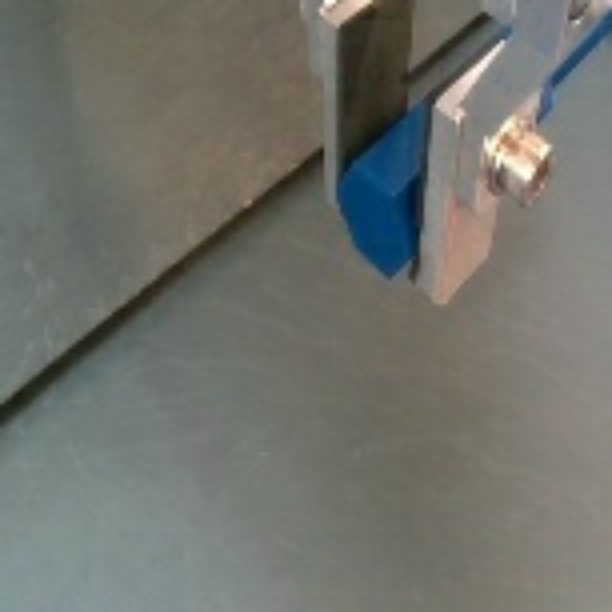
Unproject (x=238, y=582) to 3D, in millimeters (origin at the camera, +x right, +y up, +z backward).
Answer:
(-20, -61, -183)

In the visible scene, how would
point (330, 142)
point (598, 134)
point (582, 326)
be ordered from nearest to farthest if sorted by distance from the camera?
point (330, 142) < point (582, 326) < point (598, 134)

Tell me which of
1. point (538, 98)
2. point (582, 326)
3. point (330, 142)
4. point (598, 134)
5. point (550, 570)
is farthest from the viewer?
point (598, 134)

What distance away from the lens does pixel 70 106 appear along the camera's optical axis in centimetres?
21.4

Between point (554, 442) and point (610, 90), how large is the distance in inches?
5.69

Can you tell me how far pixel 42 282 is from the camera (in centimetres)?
21.1

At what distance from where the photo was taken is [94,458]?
8.10 inches

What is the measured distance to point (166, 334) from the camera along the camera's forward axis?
0.227m

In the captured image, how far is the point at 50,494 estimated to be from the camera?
0.201m

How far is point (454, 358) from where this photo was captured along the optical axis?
21.4 centimetres

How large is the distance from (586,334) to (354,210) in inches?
4.30

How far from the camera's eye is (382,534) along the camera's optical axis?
18.7 centimetres

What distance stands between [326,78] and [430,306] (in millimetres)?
101

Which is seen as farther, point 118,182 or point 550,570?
point 118,182

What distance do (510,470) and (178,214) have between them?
0.133 m

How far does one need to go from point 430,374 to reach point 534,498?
46 millimetres

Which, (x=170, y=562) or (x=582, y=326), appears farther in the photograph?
(x=582, y=326)

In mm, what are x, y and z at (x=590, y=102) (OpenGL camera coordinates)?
(127, 69, -272)

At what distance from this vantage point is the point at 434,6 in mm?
280

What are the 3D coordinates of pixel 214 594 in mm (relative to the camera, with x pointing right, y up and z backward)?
(-27, -63, -182)

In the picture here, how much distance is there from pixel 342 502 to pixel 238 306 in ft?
0.227

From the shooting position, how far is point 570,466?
0.631 ft
